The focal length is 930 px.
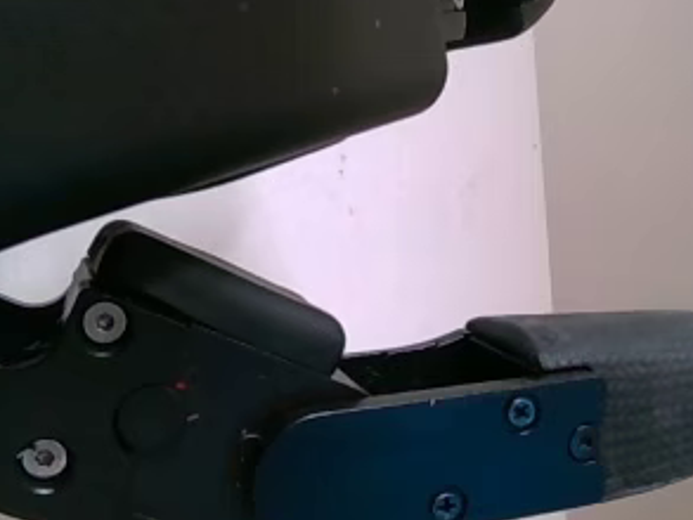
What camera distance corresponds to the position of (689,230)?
0.584 meters

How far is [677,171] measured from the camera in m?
0.573

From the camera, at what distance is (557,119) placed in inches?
23.02

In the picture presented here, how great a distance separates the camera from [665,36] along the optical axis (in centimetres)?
54.7

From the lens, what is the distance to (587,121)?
1.898ft
